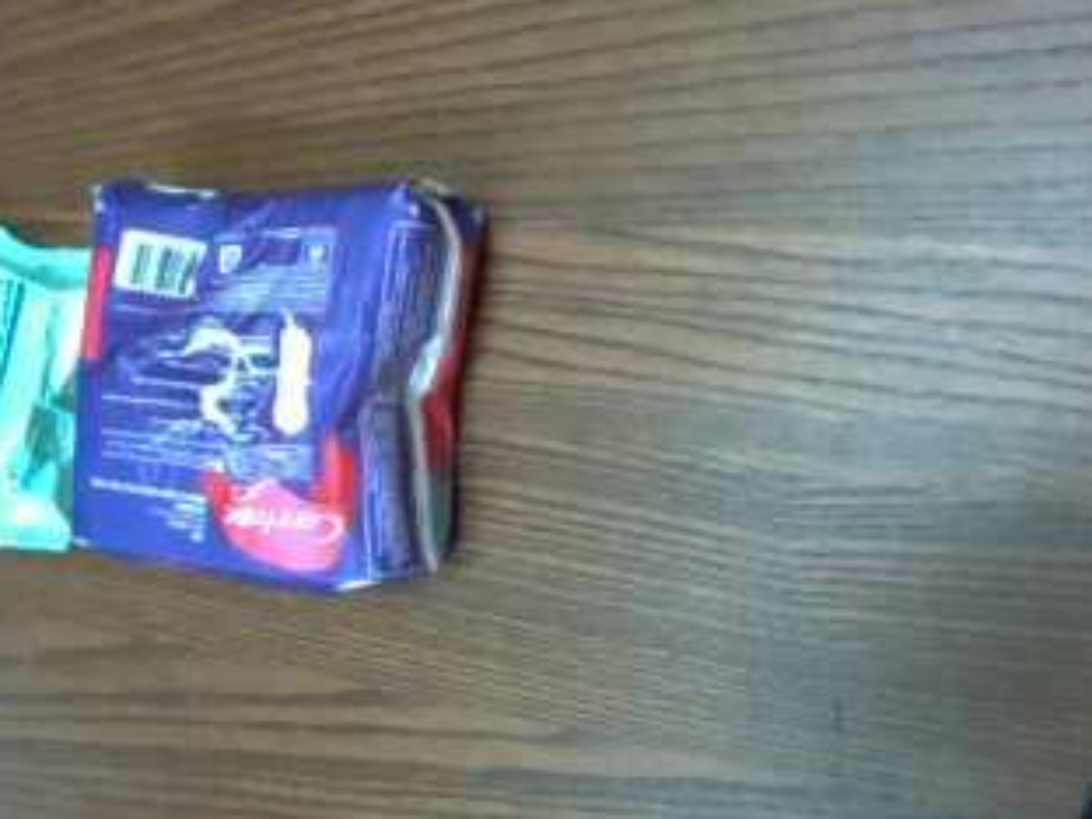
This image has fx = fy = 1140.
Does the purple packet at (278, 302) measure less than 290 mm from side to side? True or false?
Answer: True.
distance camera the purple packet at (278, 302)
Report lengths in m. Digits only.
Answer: 0.347
